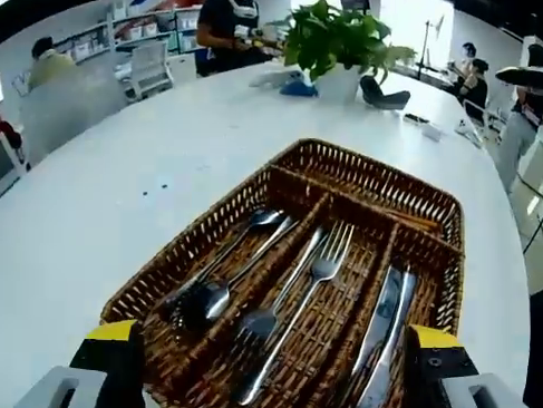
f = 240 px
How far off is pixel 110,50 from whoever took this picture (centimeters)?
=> 265.4 cm
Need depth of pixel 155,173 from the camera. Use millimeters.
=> 368 mm
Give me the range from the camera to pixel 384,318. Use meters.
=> 0.182 m
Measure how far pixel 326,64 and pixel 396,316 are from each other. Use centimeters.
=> 60.0 cm
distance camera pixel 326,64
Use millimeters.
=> 539 mm
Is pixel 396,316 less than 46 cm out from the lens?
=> Yes
